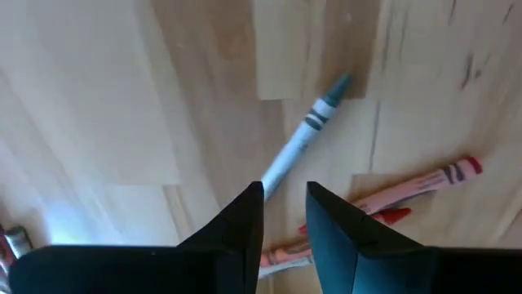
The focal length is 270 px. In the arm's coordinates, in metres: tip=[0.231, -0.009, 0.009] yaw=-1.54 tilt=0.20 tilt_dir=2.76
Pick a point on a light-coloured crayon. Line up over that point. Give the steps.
Light-coloured crayon: pixel (306, 135)
Going straight down, the gripper lands at: (287, 169)
Gap right in the image ≈ 0.008 m
Gap up in the image ≈ 0.018 m
Image right, in the arm's axes = (cos(yaw), sin(yaw)) = (cos(-1.54), sin(-1.54)) = (0.031, -1.000)
Image up, in the arm's axes = (-sin(yaw), cos(yaw)) = (1.000, 0.031)
Move = gap right × image right + gap up × image up = 0.008 × (0.031, -1.000) + 0.018 × (1.000, 0.031) = (0.018, -0.007) m
New position = tip + move = (0.231, -0.009) + (0.018, -0.007) = (0.249, -0.016) m
Length of the move = √(0.018² + (-0.007)²) = 0.019 m
Lined up before the move (within 0.02 m)? 0.019 < 0.02, so yes
